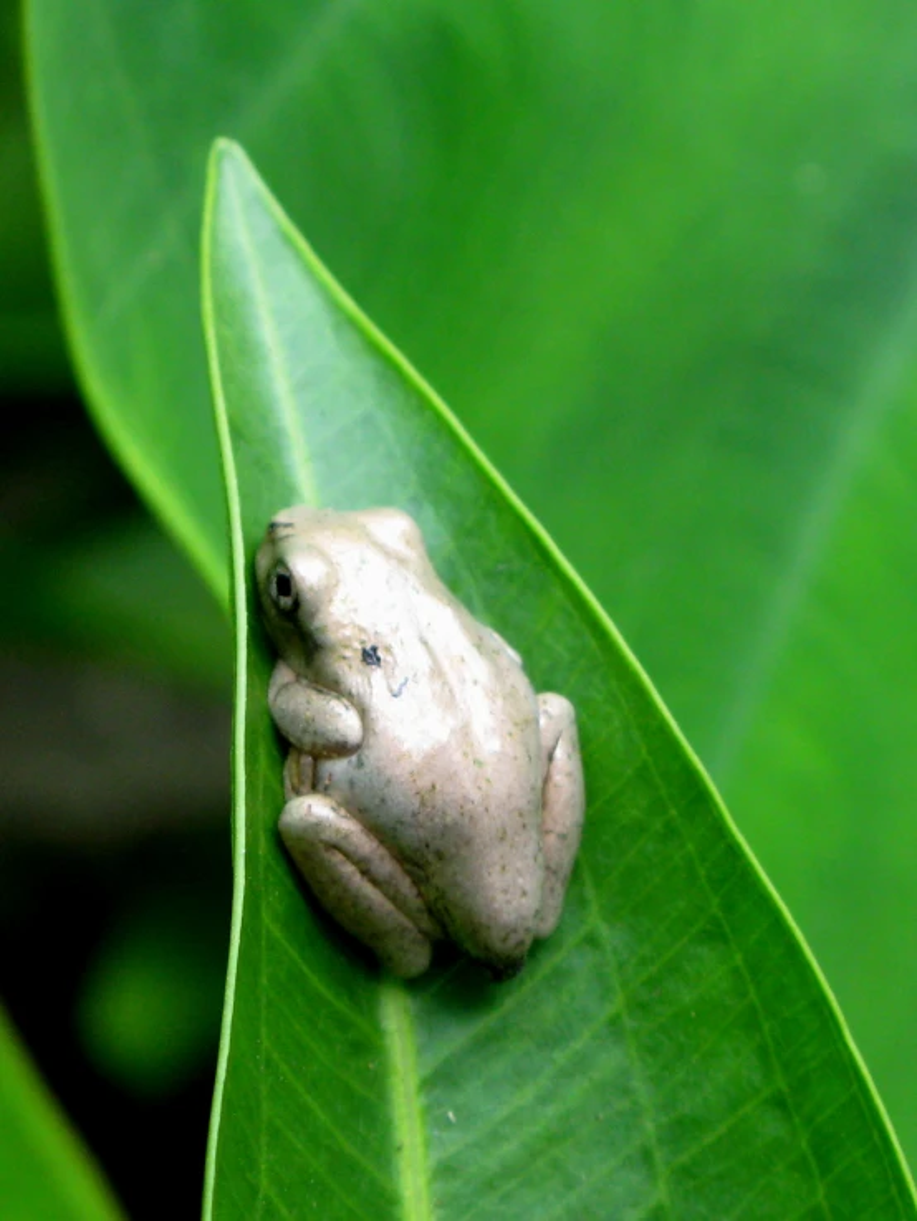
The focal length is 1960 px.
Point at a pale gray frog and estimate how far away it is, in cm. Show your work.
Pixel: (412, 748)
Edges: (313, 510), (508, 976)
Span in pixels = sqrt((508 - 313)**2 + (976 - 510)**2) = 505 px
Actual span ~ 2.9 cm
Depth = focal length * actual span / span in pixels = 1960 * 2.9 / 505 = 11.3 cm
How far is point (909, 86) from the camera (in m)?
0.14
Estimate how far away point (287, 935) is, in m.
0.10
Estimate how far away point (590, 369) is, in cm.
14.7
